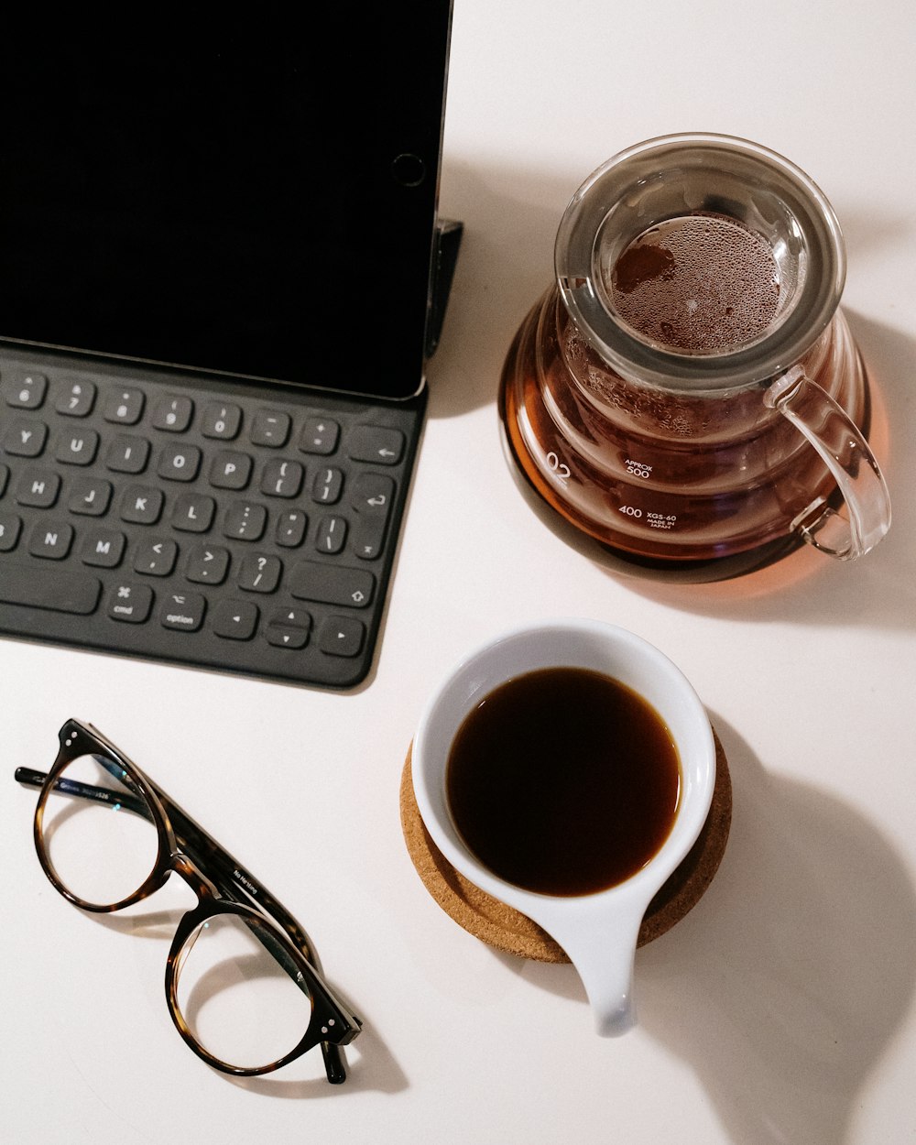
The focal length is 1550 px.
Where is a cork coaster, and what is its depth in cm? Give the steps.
Pixel: (522, 928)
Opposite edges: (426, 888), (717, 866)
Size in the image = sqrt((717 - 426)**2 + (888 - 866)**2) = 292 px
Real size ~ 9.2 cm
Distance from the camera = focal length * real size / size in the image = 1550 * 9.2 / 292 = 48.8 cm
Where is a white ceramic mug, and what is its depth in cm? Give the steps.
Pixel: (631, 898)
Opposite edges: (541, 623), (621, 1031)
Size in the image = sqrt((621 - 541)**2 + (1031 - 623)**2) = 416 px
Real size ~ 12.5 cm
Distance from the camera = focal length * real size / size in the image = 1550 * 12.5 / 416 = 46.6 cm
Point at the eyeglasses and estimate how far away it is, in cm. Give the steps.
Pixel: (218, 939)
Opposite edges: (56, 760), (338, 1080)
Size in the image = sqrt((338 - 56)**2 + (1080 - 760)**2) = 427 px
Real size ~ 14.0 cm
Distance from the camera = focal length * real size / size in the image = 1550 * 14.0 / 427 = 50.8 cm
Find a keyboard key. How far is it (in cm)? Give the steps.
Pixel: (332, 584)
Opposite edges: (289, 578), (374, 590)
Size in the image = sqrt((374 - 289)**2 + (590 - 578)**2) = 86 px
Real size ~ 2.9 cm
Distance from the camera = focal length * real size / size in the image = 1550 * 2.9 / 86 = 52.3 cm
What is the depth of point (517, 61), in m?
0.58
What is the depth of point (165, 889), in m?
0.52
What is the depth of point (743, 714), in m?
0.51
